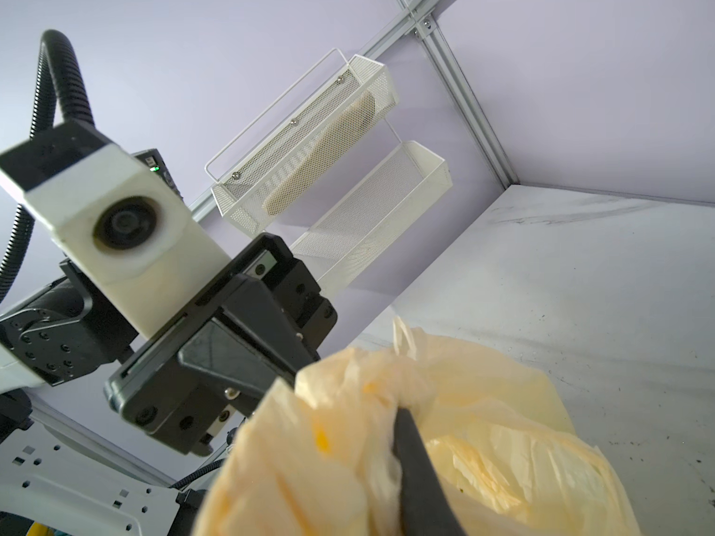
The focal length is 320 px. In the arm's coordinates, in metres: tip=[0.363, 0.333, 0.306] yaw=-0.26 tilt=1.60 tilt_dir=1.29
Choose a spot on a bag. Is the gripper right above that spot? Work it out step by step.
Bag: at (309, 476)
Going straight down, the gripper lands at: (370, 425)
Gap right in the image: about 0.003 m
Gap up in the image: about -0.025 m
Image right, in the arm's axes = (cos(yaw), sin(yaw)) = (cos(-0.26), sin(-0.26)) = (0.966, -0.257)
Image up, in the arm's axes = (-sin(yaw), cos(yaw)) = (0.257, 0.966)
Move = gap right * image right + gap up * image up = 0.003 * (0.966, -0.257) + (-0.025) * (0.257, 0.966) = (-0.004, -0.025) m
New position = tip + move = (0.363, 0.333) + (-0.004, -0.025) = (0.359, 0.308) m
Distance to move = sqrt((-0.004)^2 + (-0.025)^2) = 0.025 m
Lined up (within 0.02 m)? 0.025 >= 0.02, so no
